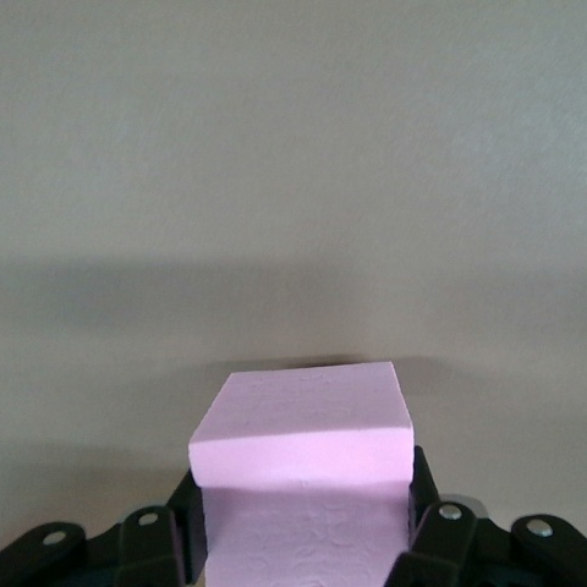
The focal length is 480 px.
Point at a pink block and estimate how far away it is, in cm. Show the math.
Position in the image: (303, 451)
Endpoints: (195, 475), (411, 475)
Size in the image = 411 - 195 = 216 px
True size: about 5.9 cm
Distance from the camera = focal length * true size / size in the image = 480 * 5.9 / 216 = 13.1 cm
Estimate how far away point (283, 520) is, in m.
0.126
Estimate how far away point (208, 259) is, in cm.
20.4
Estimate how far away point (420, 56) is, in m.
0.186
